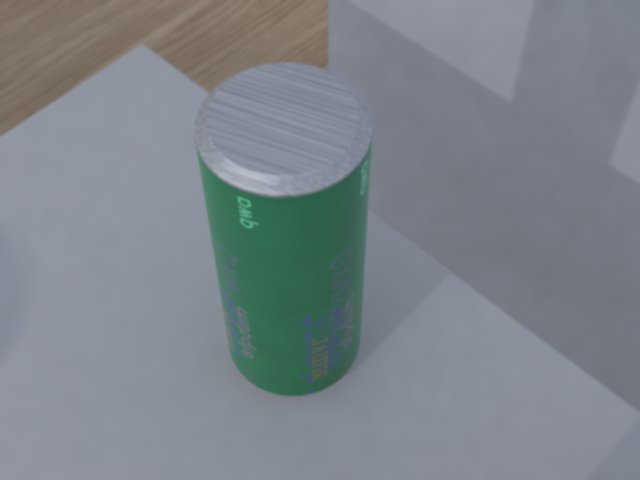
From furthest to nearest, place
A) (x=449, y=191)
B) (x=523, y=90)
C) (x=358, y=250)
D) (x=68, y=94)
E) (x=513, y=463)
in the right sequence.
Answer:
(x=449, y=191) → (x=523, y=90) → (x=68, y=94) → (x=513, y=463) → (x=358, y=250)

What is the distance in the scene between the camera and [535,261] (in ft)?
2.079

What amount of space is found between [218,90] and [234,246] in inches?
1.91

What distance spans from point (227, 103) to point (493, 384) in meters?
0.166

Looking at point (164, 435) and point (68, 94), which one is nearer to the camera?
point (164, 435)

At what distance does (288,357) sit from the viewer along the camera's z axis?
34.8cm

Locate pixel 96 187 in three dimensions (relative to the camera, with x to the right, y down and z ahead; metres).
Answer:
(-0.102, -0.024, 0.441)

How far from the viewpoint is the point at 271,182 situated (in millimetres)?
272

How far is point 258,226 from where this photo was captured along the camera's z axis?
28.6 cm

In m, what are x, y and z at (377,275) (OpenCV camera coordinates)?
(0.025, 0.015, 0.412)

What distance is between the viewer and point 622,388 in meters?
0.651

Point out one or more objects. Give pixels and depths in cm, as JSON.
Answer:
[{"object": "can", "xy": [288, 221], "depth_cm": 28.2}]

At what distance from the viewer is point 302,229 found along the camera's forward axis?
28.6cm

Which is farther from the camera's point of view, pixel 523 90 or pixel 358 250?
pixel 523 90

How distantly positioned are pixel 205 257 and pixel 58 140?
0.101m

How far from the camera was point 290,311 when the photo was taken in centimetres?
32.3

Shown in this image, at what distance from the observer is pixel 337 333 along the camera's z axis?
0.346 m

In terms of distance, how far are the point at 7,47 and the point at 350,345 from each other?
1.537 metres
